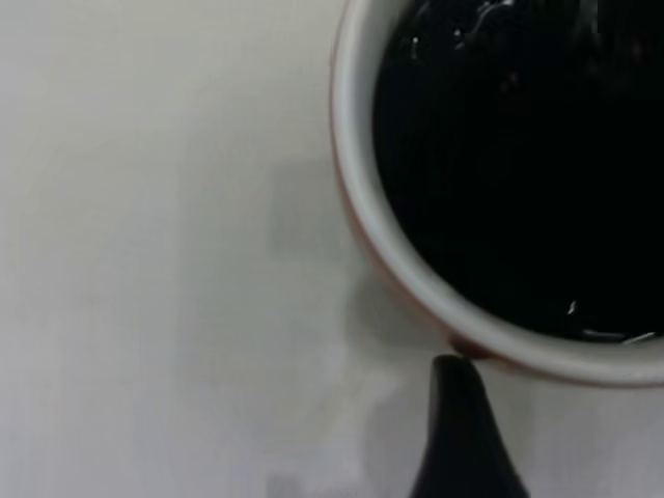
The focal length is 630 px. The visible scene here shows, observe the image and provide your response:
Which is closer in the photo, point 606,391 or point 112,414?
point 606,391

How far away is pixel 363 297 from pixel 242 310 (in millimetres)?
40

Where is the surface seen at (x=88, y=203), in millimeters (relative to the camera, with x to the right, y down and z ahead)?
(-85, -18, 218)

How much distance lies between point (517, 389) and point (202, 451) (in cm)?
10.1

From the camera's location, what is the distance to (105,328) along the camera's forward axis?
215 millimetres

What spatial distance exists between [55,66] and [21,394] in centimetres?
11.4

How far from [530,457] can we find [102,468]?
0.451ft

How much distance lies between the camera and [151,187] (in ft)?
0.702

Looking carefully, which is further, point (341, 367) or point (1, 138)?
point (1, 138)

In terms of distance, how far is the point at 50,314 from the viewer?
0.719 feet

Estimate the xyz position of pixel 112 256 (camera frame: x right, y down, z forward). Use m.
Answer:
(-0.076, 0.000, 0.216)

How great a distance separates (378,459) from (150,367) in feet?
0.262

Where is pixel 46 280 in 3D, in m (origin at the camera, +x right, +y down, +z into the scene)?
(-0.100, 0.008, 0.220)

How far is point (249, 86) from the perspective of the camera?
0.685ft

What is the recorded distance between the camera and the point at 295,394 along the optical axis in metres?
0.202

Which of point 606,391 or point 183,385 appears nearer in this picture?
point 606,391

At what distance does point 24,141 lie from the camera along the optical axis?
0.735 ft

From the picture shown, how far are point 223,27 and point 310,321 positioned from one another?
10.1 centimetres

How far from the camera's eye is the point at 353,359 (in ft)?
0.652

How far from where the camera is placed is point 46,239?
8.69 inches

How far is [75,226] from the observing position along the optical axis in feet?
0.718
